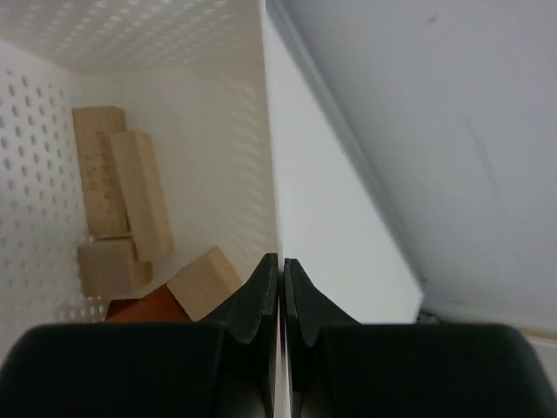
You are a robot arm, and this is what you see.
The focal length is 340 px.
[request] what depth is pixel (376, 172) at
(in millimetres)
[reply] 544
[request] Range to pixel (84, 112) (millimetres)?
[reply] 231
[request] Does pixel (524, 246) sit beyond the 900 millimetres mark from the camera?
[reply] no
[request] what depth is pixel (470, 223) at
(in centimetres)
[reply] 57
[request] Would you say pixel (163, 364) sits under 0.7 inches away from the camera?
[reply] no
